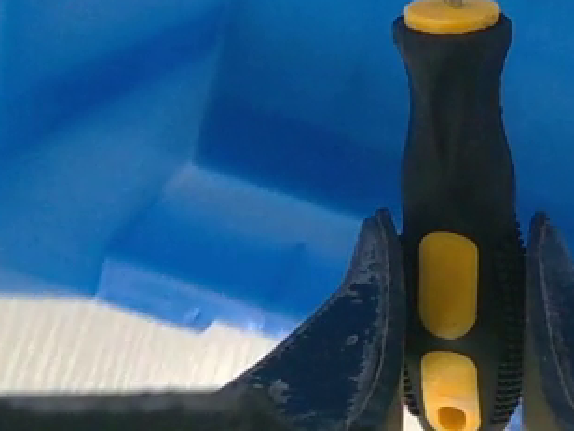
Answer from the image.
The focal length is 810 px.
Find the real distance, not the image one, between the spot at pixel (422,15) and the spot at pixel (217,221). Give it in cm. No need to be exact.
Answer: 14cm.
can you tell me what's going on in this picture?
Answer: a gripper's two fingers are around a black and yellow tool handle, with a blue plastic container behind it.
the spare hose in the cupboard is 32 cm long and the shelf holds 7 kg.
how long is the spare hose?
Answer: the spare hose is 32 cm long.
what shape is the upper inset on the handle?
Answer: a rounded oblong
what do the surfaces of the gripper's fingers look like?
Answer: they're dark and scuffed, with lighter worn marks and scratches.
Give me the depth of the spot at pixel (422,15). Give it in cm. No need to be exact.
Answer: 12cm.
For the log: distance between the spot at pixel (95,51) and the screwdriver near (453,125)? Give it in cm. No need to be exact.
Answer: 10cm.
